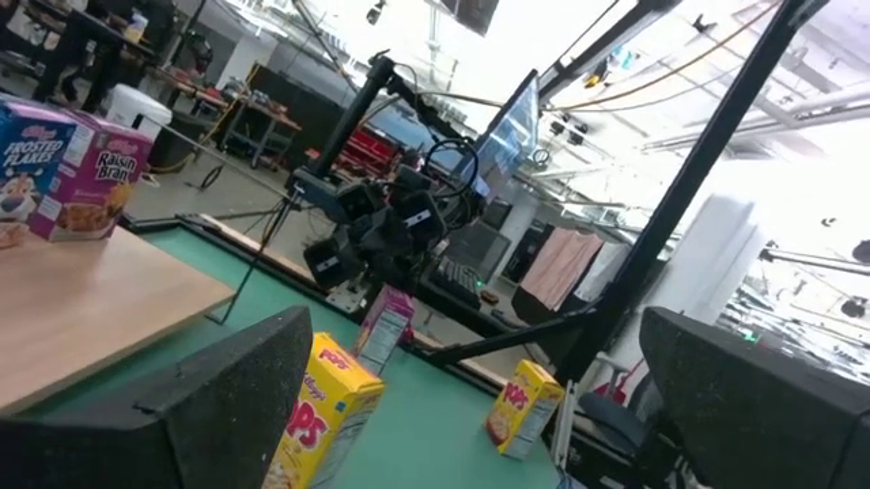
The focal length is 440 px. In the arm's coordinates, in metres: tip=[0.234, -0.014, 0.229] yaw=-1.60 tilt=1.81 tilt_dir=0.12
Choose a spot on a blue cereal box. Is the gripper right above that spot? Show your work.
Blue cereal box: pixel (37, 129)
Spot straight below the gripper: below the image
Offset right in the image ≈ -0.335 m
Offset up in the image ≈ 0.244 m
Image right, in the arm's axes = (cos(yaw), sin(yaw)) = (cos(-1.60), sin(-1.60)) = (-0.029, -1.000)
Image up, in the arm's axes = (-sin(yaw), cos(yaw)) = (1.000, -0.029)
Move = offset right × image right + offset up × image up = -0.335 × (-0.029, -1.000) + 0.244 × (1.000, -0.029) = (0.254, 0.328) m
Goal = tip + move = (0.234, -0.014) + (0.254, 0.328) = (0.488, 0.314) m
Distance to move = √(0.254² + 0.328²) = 0.415 m
Lined up (within 0.02 m)? 0.415 ≥ 0.02, so no
